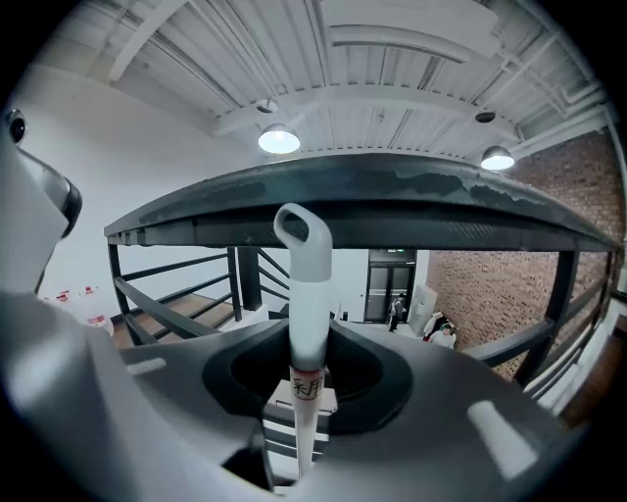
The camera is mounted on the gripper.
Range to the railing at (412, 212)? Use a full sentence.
The z-distance from the camera to the railing at (412, 212) is 3.8 inches.
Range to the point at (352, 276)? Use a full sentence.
The z-distance from the camera to the point at (352, 276) is 202.6 inches.
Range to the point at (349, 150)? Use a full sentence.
The z-distance from the camera to the point at (349, 150) is 125.6 inches.
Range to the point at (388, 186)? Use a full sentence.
The z-distance from the camera to the point at (388, 186) is 3.7 inches.
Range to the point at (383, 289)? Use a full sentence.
The z-distance from the camera to the point at (383, 289) is 204.3 inches.
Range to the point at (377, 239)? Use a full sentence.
The z-distance from the camera to the point at (377, 239) is 4.2 inches.
